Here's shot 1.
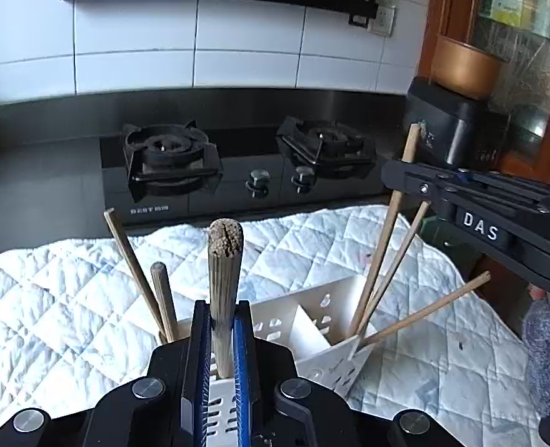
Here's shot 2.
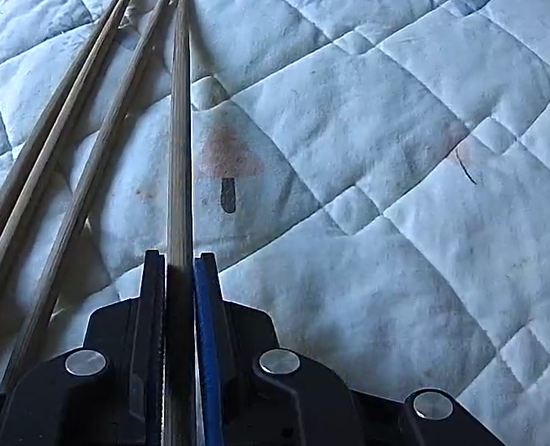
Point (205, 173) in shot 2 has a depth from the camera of 7.0 inches.
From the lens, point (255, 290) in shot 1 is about 20.5 inches away.
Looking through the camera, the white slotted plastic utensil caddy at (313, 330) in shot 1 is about 12.6 inches away.
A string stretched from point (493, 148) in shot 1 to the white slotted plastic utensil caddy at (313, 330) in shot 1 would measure 37.5 inches.
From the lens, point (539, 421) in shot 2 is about 5.2 inches away.
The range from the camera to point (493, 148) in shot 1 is 38.8 inches.
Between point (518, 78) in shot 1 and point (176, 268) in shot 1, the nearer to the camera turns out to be point (176, 268) in shot 1.
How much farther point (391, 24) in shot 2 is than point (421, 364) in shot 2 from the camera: 3.5 inches.
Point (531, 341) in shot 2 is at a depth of 5.8 inches.
